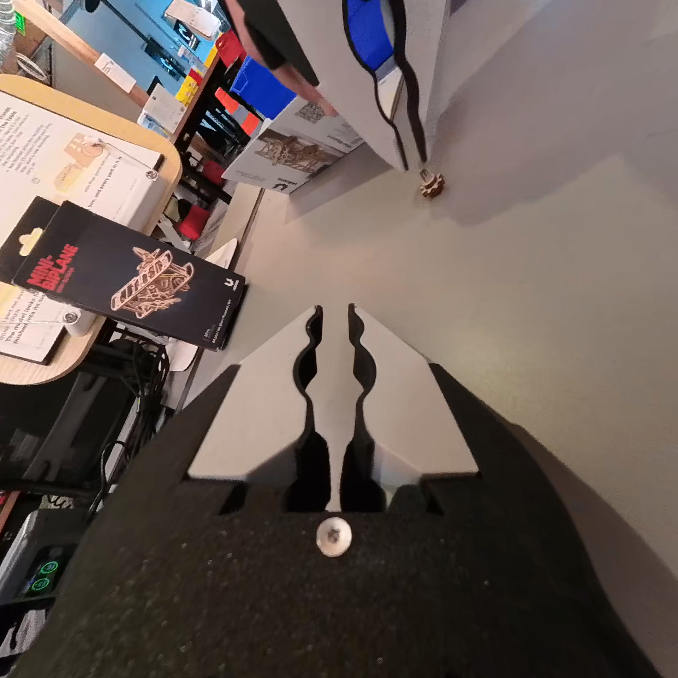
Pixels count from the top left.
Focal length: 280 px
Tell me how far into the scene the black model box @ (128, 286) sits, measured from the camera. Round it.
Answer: 29 cm.
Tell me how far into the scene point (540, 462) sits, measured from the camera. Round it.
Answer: 10 cm.
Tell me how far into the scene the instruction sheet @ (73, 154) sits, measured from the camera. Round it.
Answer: 34 cm.
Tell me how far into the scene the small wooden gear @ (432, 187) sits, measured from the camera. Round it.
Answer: 18 cm.
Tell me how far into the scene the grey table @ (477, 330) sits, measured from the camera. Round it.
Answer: 13 cm.
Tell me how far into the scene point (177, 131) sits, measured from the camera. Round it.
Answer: 211 cm.
